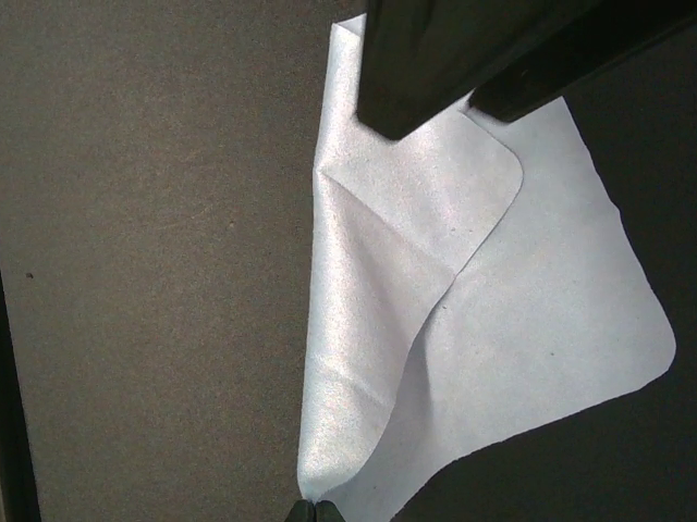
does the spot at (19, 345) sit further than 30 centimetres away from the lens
No.

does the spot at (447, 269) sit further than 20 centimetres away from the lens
No.

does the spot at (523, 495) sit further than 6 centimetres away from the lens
Yes.

